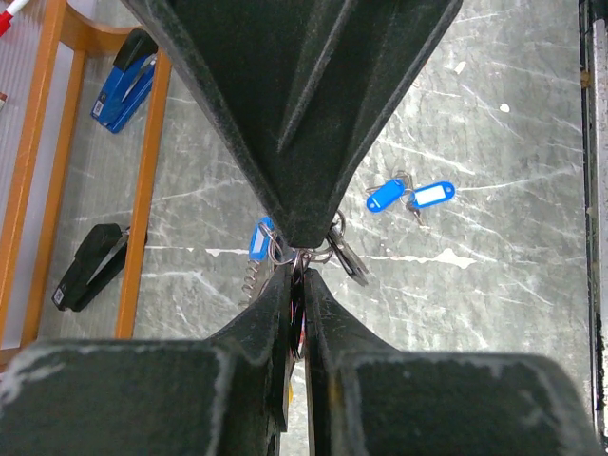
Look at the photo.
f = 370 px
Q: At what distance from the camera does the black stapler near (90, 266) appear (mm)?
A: 485 mm
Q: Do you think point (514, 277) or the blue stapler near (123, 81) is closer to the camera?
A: Point (514, 277)
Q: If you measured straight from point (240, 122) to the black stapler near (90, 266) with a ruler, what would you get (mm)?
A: 488 mm
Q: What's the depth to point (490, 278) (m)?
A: 0.39 m
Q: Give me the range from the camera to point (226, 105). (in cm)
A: 8 cm
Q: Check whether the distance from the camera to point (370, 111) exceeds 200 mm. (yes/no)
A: No
